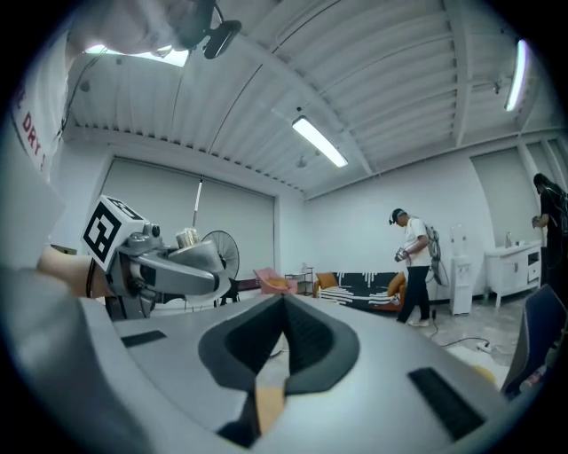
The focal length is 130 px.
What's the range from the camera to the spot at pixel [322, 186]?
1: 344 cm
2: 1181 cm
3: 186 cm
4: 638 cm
1: 344 cm
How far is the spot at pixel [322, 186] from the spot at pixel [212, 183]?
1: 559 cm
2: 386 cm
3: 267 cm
3: 267 cm
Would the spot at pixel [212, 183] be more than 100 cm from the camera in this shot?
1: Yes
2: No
1: Yes
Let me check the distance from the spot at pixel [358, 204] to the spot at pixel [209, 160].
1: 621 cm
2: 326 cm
2: 326 cm
